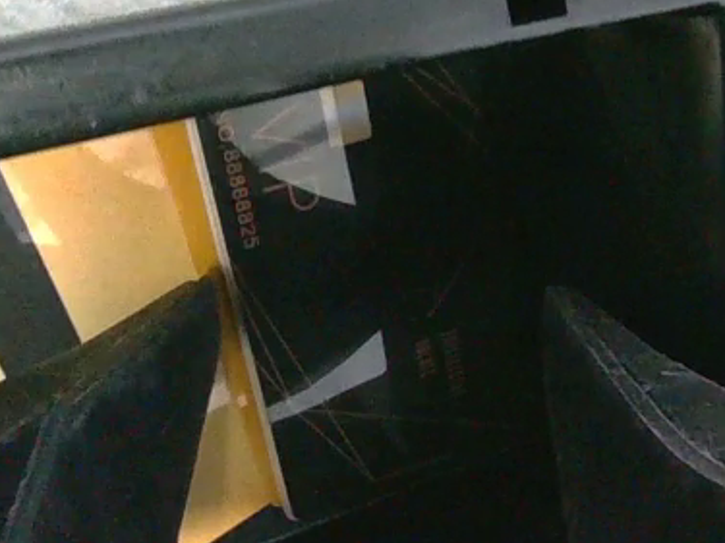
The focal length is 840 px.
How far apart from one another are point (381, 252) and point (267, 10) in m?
0.088

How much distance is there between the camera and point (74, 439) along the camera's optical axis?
91mm

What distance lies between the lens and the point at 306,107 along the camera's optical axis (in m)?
0.156

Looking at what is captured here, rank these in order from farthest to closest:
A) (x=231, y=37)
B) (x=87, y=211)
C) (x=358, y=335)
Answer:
1. (x=358, y=335)
2. (x=87, y=211)
3. (x=231, y=37)

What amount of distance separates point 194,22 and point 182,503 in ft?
0.256

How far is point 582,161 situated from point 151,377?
85 mm

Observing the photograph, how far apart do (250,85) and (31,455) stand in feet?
0.139

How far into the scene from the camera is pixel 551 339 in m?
0.140

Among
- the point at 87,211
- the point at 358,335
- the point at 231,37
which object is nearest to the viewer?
the point at 231,37

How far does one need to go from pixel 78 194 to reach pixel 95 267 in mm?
14

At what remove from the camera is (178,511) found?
132mm

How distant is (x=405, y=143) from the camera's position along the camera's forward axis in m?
0.165

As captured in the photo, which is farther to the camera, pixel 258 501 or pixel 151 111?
pixel 258 501

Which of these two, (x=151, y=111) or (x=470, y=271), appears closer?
(x=151, y=111)

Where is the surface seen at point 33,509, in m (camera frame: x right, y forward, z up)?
(-0.031, 0.083, -0.022)

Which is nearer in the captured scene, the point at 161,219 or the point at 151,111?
the point at 151,111

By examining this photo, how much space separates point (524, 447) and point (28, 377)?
0.411 feet

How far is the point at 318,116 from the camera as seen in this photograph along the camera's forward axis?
158 mm

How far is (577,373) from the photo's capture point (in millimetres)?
118

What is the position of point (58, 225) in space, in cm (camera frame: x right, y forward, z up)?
(-5.3, 14.9, 0.8)

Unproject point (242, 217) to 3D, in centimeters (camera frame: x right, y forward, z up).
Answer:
(-2.2, 15.9, 1.0)

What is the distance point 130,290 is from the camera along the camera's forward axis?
6.17 inches

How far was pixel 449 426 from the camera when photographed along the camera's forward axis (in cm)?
18.8
